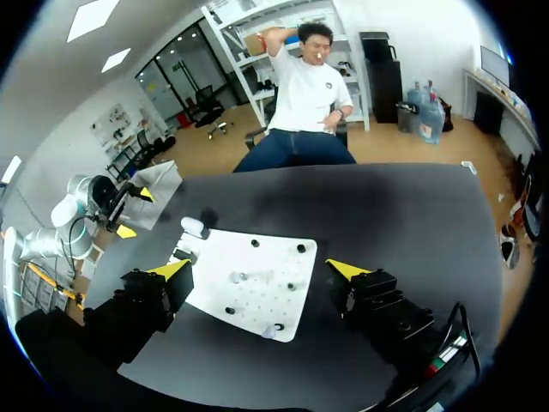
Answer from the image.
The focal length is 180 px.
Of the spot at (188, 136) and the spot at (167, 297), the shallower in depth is the spot at (167, 297).
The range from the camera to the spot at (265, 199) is 378 mm.
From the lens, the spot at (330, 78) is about 777 mm away.
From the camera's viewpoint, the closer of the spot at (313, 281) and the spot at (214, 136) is the spot at (313, 281).
